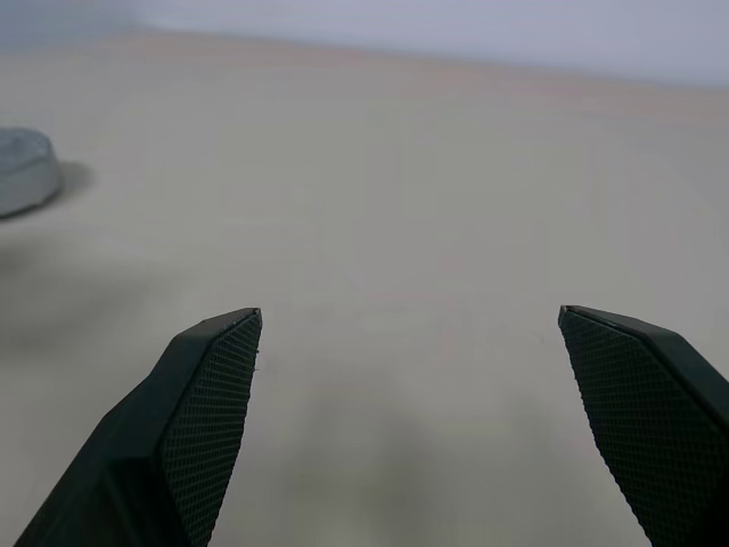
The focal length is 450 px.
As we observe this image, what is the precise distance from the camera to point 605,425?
3.34 inches

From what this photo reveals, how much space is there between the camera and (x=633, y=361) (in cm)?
7.6

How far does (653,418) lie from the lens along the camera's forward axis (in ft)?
0.234

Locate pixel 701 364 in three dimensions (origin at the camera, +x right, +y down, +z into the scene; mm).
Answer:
(53, 14, 69)

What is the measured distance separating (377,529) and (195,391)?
89 mm

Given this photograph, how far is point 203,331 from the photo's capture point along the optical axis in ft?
0.270

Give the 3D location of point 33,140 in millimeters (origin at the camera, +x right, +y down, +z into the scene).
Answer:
(-223, -91, 308)

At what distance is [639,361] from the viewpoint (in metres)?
0.075

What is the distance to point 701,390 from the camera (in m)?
0.064

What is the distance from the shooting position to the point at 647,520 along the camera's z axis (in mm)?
72

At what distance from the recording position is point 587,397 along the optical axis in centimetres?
9.2

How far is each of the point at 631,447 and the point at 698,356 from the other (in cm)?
1.9

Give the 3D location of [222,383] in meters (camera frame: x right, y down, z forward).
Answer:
(-0.024, 0.020, 0.079)

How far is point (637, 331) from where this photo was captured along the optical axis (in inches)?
3.05

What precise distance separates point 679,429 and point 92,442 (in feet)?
0.270
